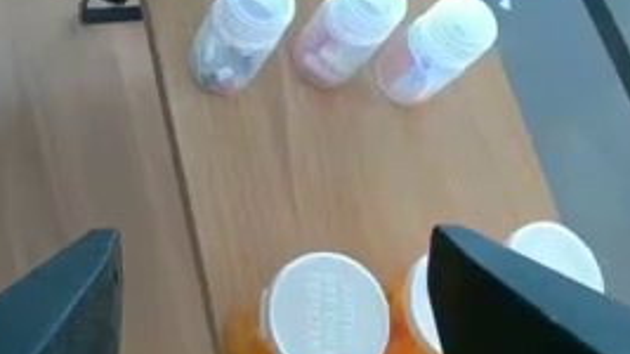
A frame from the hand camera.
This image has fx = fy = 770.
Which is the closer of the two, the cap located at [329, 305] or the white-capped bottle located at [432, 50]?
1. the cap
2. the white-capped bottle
1. the cap
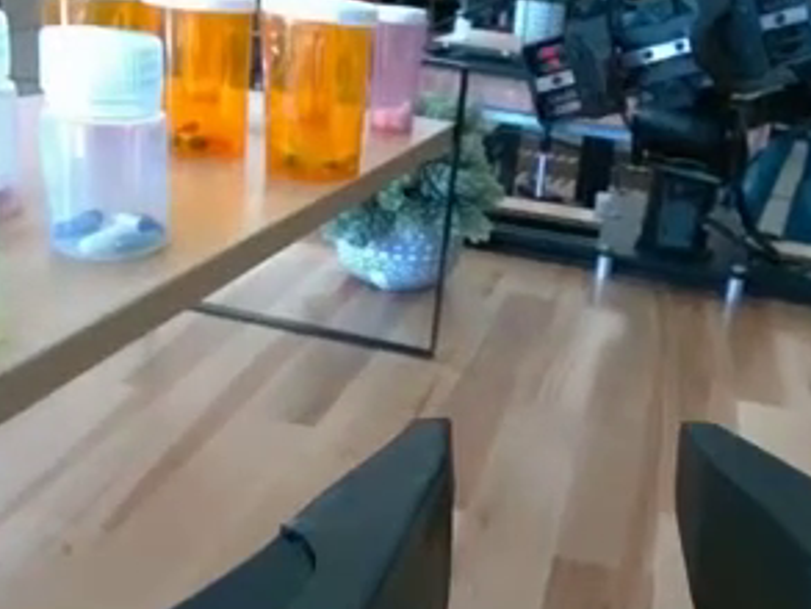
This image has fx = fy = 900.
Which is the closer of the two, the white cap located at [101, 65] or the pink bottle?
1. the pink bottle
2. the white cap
2. the white cap
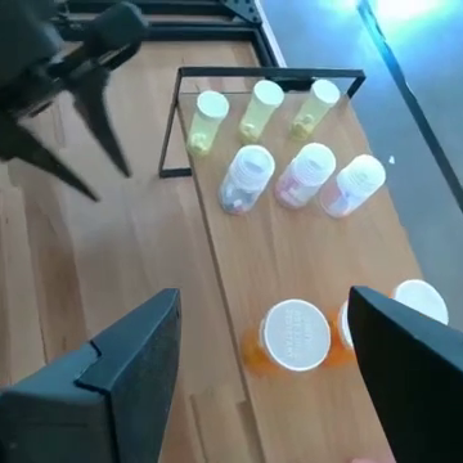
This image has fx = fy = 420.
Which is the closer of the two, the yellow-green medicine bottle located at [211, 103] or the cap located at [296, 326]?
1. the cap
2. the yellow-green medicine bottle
1. the cap
